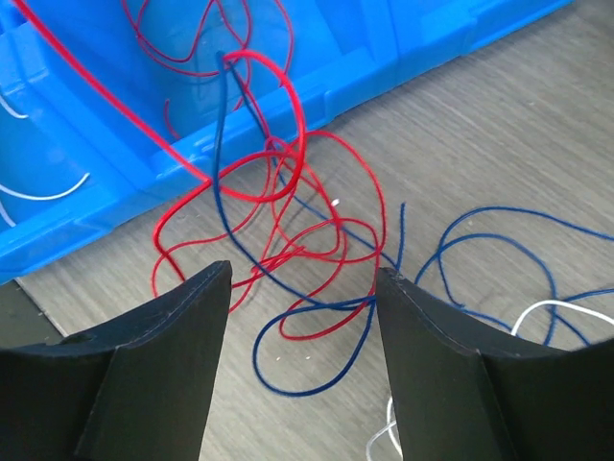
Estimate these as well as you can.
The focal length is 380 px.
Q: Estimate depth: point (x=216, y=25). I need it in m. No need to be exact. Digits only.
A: 0.26
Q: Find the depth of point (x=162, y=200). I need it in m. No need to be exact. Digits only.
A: 0.23
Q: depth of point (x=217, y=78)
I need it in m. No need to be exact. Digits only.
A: 0.26
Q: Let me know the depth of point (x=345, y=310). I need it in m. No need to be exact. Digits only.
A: 0.23
